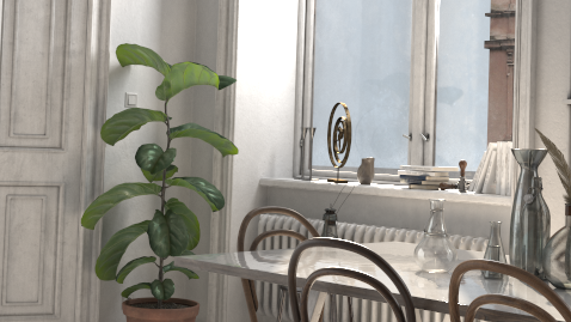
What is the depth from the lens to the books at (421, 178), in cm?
524.2
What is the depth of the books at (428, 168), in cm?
523.4
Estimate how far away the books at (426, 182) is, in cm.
524.3
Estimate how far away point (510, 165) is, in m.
4.86
